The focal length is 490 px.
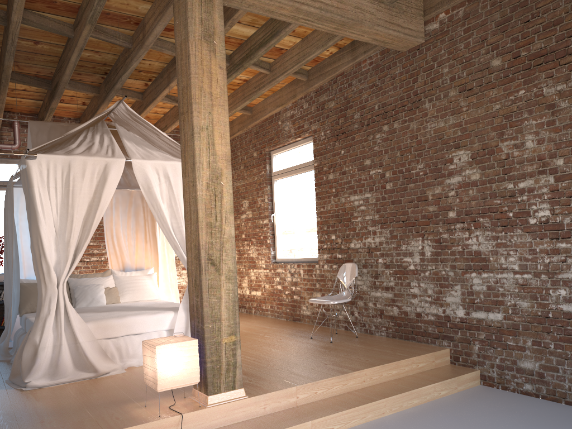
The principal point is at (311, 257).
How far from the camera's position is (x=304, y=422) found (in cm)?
360

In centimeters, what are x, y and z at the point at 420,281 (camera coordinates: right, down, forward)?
(119, 27, 535)

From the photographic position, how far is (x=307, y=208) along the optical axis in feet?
23.6

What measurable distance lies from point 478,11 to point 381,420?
12.4 feet

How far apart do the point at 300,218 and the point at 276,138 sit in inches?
52.3

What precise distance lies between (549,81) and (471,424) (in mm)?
2848

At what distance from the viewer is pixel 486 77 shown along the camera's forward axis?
4560mm

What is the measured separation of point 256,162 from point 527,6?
483cm

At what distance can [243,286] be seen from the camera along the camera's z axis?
876cm

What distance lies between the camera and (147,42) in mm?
5023

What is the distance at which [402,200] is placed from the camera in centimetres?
551

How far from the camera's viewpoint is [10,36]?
468 centimetres

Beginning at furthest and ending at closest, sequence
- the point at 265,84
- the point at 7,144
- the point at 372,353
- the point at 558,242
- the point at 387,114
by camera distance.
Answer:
the point at 7,144 → the point at 265,84 → the point at 387,114 → the point at 372,353 → the point at 558,242

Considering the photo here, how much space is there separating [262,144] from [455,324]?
14.7ft

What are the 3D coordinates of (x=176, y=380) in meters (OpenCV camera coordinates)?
(-0.94, 0.87, 3.47)

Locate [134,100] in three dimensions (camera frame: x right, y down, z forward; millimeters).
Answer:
(-2625, -2327, 7311)

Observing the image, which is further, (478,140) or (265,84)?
(265,84)

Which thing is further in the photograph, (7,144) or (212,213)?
(7,144)

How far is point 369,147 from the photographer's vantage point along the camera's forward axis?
5.90 metres

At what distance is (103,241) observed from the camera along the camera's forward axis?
8103 millimetres

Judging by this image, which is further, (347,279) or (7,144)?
(7,144)

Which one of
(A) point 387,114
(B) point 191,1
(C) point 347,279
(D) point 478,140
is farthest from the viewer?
(C) point 347,279

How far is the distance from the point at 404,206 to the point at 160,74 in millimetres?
3632
